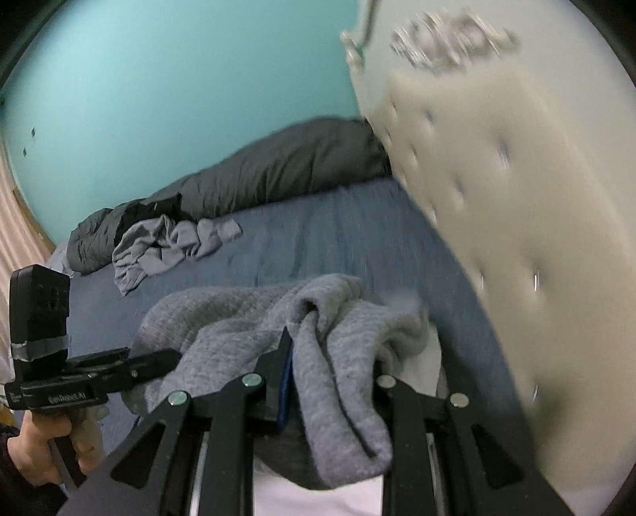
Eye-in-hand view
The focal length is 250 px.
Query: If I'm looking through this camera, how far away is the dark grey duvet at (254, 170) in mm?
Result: 761 mm
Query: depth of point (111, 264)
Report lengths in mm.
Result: 918 mm
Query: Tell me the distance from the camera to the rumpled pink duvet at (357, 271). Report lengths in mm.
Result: can't see any rumpled pink duvet
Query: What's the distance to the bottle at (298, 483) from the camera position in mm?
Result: no bottle visible
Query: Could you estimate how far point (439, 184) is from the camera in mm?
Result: 406 mm
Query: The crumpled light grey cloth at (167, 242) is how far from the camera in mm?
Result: 753 mm
